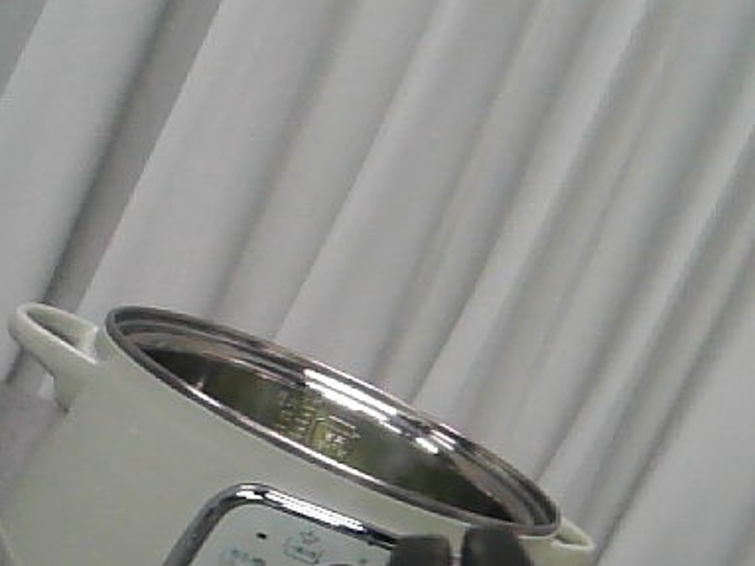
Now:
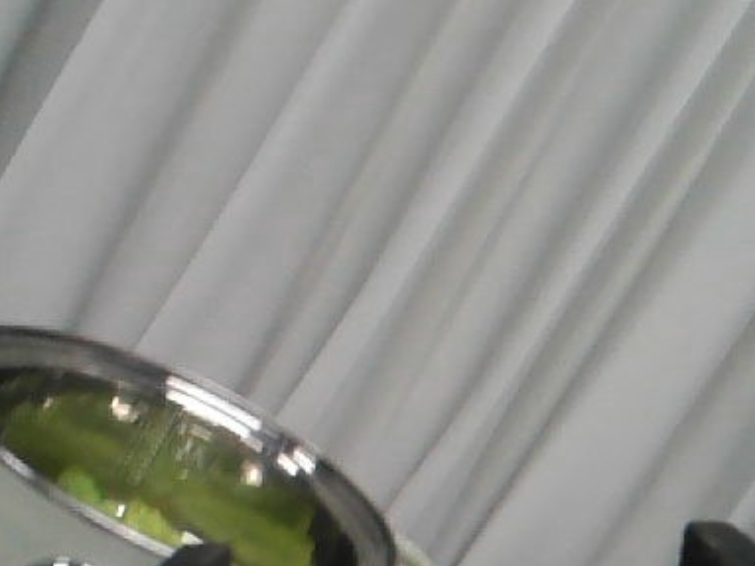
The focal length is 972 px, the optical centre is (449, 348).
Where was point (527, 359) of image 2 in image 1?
[645, 362]
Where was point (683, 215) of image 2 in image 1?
out of view
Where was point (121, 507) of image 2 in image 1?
hidden
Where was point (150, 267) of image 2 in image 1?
[268, 289]
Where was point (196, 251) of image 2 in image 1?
[312, 270]
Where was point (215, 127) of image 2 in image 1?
[326, 150]
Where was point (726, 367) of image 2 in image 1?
out of view
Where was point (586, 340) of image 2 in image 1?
[703, 341]
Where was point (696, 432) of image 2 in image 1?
out of view
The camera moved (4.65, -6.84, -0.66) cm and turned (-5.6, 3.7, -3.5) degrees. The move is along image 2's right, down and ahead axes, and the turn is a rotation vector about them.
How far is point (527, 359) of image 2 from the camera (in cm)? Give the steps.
In image 1: (645, 362)
Lens distortion: small
With the camera's turn undone = (645, 362) rotated by (5.6, -3.7, 3.5) degrees = (583, 277)
Disparity in y = 277 - 359 = -82 px
Pixels from centre = 277 - 348 = -71 px
Depth = (focal length * move down - pixels from centre * move ahead) / disparity = (972 * (-6.84) - (-71) * (-0.66)) / (-82) = (-6648.48 - 46.86) / (-82) = -6695.34 / (-82) = 81.7 cm
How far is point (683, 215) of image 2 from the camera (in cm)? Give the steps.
In image 1: out of view, so can't triangulate
Depth: about 84.0 cm
